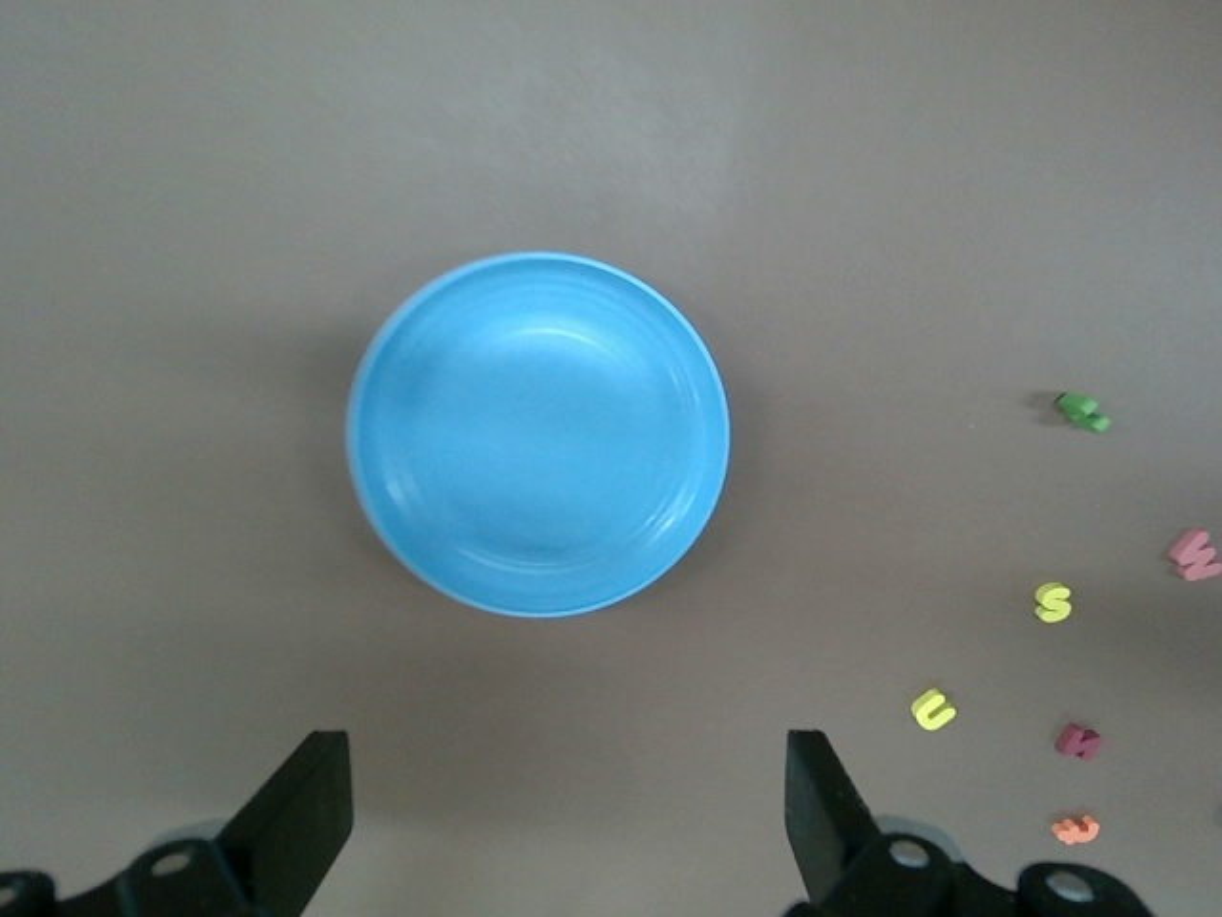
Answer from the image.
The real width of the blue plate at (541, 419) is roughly 197 millimetres.
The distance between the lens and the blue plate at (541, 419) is 401 millimetres.
